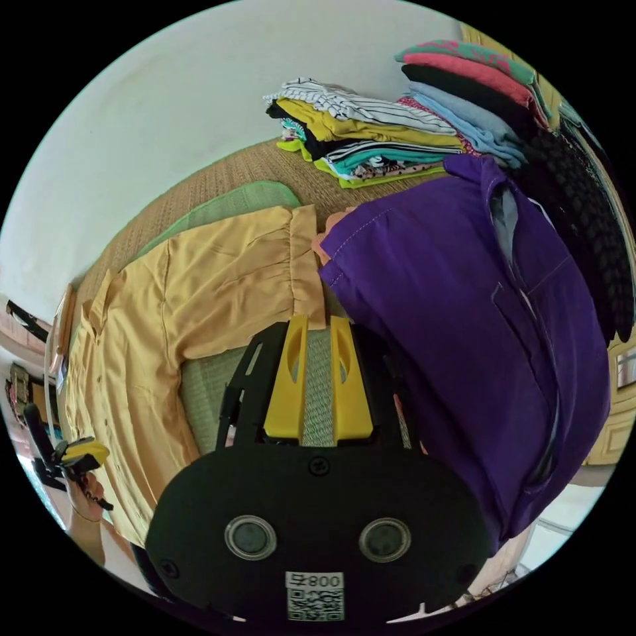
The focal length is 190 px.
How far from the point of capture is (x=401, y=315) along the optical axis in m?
0.130

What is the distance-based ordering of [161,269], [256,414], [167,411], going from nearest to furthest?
[256,414] → [167,411] → [161,269]

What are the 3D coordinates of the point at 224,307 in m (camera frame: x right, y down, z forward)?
(-0.126, -0.021, 0.227)

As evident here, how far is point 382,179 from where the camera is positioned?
287 mm

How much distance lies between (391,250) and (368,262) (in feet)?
0.073

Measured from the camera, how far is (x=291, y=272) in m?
0.237

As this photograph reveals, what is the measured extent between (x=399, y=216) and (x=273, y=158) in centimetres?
47.0

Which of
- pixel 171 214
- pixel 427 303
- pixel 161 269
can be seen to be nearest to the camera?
pixel 427 303

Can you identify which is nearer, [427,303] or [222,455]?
[222,455]

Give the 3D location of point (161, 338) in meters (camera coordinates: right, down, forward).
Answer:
(-0.258, 0.026, 0.237)

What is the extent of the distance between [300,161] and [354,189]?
0.195 m

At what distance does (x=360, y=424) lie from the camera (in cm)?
6.1

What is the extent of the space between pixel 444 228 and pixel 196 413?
35.9cm

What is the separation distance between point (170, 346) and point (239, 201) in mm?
313

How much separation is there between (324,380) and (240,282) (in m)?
0.169

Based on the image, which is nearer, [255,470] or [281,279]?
[255,470]

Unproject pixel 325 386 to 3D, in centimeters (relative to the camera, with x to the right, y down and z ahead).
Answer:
(0.6, 6.9, 19.6)

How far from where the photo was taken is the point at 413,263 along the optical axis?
132mm

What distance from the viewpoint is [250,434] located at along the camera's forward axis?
0.056 metres

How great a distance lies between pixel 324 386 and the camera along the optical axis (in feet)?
0.645

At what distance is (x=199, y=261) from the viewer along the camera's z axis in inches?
10.68

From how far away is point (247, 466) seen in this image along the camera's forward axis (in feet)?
0.140
